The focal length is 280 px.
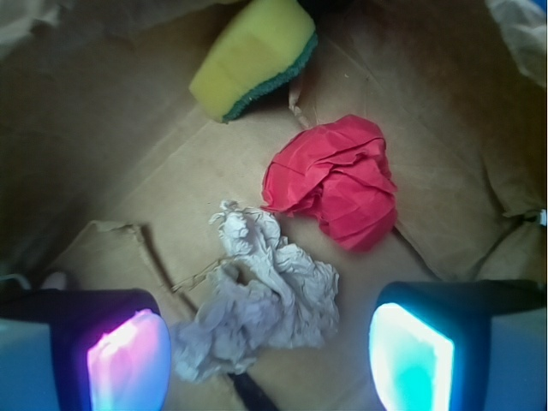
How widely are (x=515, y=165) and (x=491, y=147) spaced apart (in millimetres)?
15

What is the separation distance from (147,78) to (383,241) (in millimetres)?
146

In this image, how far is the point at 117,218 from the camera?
0.154 metres

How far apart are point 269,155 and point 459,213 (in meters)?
0.101

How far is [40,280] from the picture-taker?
0.476ft

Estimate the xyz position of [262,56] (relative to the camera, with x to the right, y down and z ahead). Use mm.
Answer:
(1, -62, 112)

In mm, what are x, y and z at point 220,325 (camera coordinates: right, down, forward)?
(-15, 43, 103)

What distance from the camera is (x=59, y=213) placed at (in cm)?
14.8

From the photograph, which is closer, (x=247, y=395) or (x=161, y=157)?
(x=247, y=395)

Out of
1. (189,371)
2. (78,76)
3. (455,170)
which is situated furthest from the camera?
(455,170)

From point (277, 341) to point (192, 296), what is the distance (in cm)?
5.4

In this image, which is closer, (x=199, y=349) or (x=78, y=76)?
(x=199, y=349)

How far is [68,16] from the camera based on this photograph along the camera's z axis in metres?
0.091

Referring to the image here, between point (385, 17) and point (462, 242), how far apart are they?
4.59 inches

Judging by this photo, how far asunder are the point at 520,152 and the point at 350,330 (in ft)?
0.370

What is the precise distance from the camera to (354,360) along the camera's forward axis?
0.135 metres

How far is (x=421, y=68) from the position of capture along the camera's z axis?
0.452 feet

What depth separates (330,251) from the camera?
0.142 m

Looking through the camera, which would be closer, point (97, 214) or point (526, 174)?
point (526, 174)

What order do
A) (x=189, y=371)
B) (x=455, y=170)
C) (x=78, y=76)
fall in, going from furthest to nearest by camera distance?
1. (x=455, y=170)
2. (x=78, y=76)
3. (x=189, y=371)

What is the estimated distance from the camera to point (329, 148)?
10.5 centimetres

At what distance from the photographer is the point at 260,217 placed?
0.395ft

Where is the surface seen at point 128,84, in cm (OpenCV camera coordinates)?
(-6.7, -6.4, 14.0)
